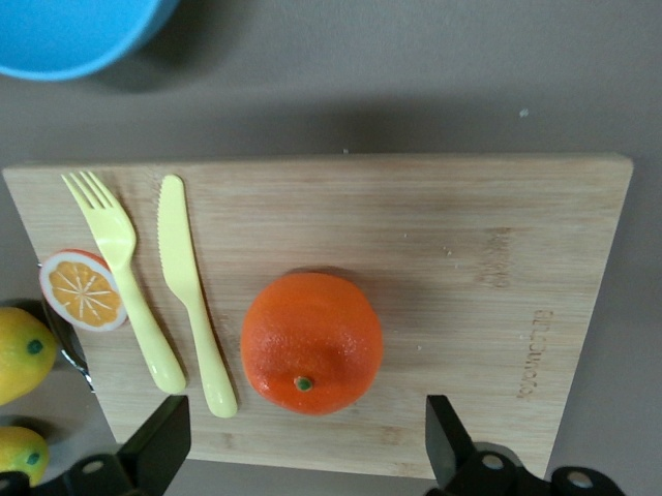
- Which is further off, the small round orange at (311,343) or the point at (148,451)?
- the small round orange at (311,343)
- Next, the distance between the small round orange at (311,343) and the point at (420,300). In millimeters, please.
- about 75 mm
- distance from camera to the point at (420,300)? In millimeters, please.
- about 230 mm
- Compute the depth of the point at (155,298) in camera coordinates. In millimeters, please.
- about 251 mm
